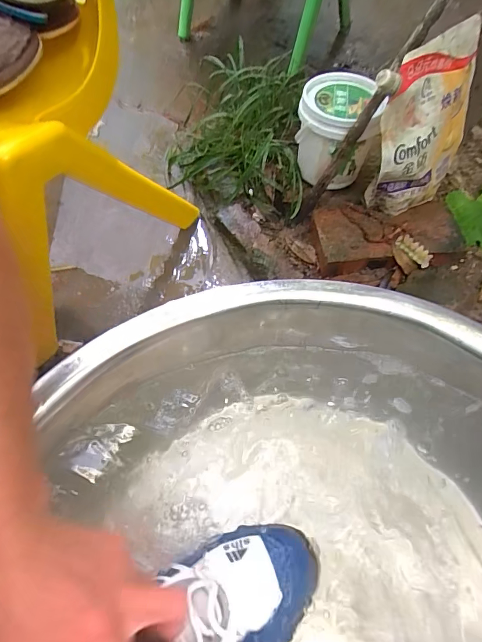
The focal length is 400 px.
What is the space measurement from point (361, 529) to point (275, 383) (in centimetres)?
16.6

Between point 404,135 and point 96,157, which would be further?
point 404,135

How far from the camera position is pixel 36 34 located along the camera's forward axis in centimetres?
36.1

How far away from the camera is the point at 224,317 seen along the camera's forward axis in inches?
17.02

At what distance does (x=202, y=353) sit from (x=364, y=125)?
37.8 cm

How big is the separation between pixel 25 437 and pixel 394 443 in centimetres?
34.3

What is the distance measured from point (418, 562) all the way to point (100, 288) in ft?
1.70

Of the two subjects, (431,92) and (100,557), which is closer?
(100,557)

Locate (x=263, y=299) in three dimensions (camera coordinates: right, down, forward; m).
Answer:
(0.024, -0.023, 0.430)

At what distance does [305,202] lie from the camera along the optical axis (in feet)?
2.12

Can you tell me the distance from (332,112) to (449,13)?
0.17 metres

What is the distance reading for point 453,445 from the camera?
0.43m

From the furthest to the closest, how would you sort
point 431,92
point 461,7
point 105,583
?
1. point 431,92
2. point 461,7
3. point 105,583

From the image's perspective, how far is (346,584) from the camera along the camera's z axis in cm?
37.6

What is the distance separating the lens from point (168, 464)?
40.0cm

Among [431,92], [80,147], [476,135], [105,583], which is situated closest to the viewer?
[105,583]

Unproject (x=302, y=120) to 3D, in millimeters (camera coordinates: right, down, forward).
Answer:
(92, -298, 601)

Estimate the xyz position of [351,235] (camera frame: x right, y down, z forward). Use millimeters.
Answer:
(170, -131, 624)

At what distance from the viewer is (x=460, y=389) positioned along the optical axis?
44.8cm

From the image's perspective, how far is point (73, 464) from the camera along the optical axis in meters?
0.38

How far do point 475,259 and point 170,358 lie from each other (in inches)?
20.66

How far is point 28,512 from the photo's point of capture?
0.836ft

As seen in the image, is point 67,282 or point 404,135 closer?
point 404,135
